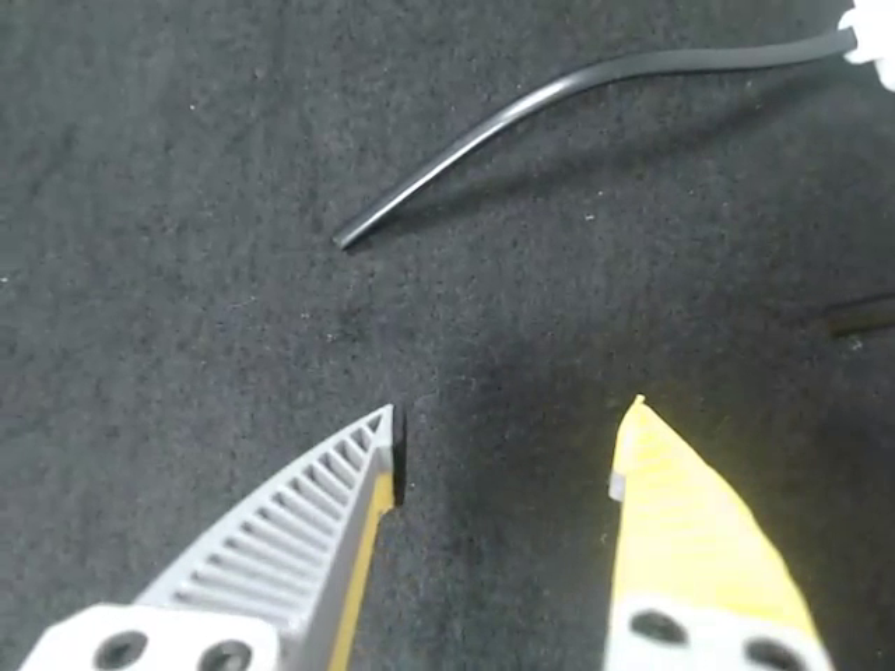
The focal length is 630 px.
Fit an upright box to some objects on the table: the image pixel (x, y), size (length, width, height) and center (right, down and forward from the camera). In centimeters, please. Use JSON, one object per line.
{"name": "black tube", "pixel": [836, 42], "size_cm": [12.5, 1.3, 2.1], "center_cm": [3.1, -4.9, 14.4]}

